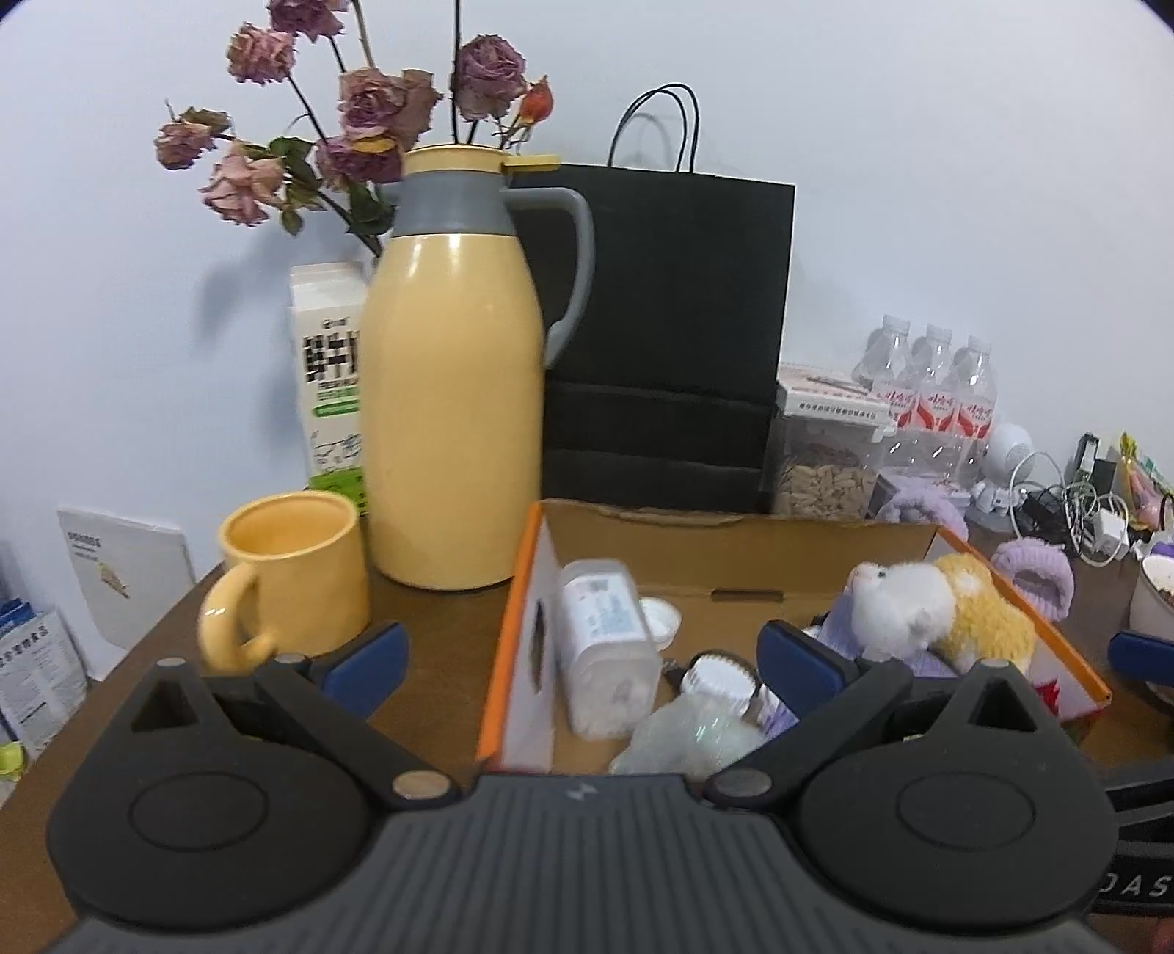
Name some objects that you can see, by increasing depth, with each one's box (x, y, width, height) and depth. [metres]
- plush toy: [848, 554, 187, 120]; 0.270 m
- yellow mug: [198, 491, 172, 182]; 0.287 m
- dried pink rose: [339, 67, 68, 73]; 0.300 m
- dried pink rose: [200, 142, 84, 85]; 0.315 m
- dried pink rose: [453, 34, 74, 87]; 0.316 m
- dried pink rose: [388, 70, 54, 82]; 0.332 m
- dried pink rose: [153, 120, 61, 50]; 0.335 m
- yellow thermos jug: [360, 145, 234, 446]; 0.337 m
- dried pink rose: [315, 136, 86, 56]; 0.340 m
- open cardboard box: [478, 500, 632, 274]; 0.404 m
- milk carton: [291, 263, 76, 248]; 0.417 m
- clear water bottle: [951, 336, 46, 104]; 0.525 m
- clear water bottle: [903, 324, 55, 108]; 0.526 m
- clear water bottle: [852, 315, 64, 107]; 0.537 m

